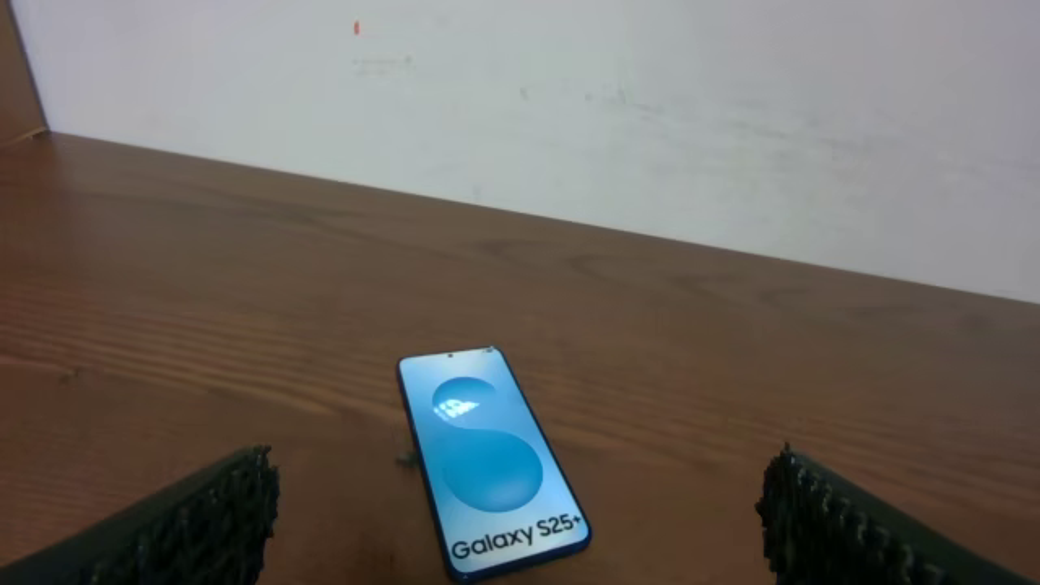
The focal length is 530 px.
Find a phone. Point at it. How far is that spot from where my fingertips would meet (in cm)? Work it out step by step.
Where the fingertips would meet: pixel (518, 480), depth: about 9.5 cm
Phone: pixel (511, 520), depth: about 26.4 cm
Ahead = object depth - fingertip depth = 26.4 - 9.5 = 16.9 cm
Right of the fingertips: about -0.6 cm
Down from the fingertips: about 8.0 cm
Total distance = sqrt(ahead^2 + right^2 + down^2) = sqrt(16.9^2 + (-0.6)^2 + 8.0^2) = 18.7 cm
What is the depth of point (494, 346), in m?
0.396
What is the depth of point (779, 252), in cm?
63.5
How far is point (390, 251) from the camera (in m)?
0.495
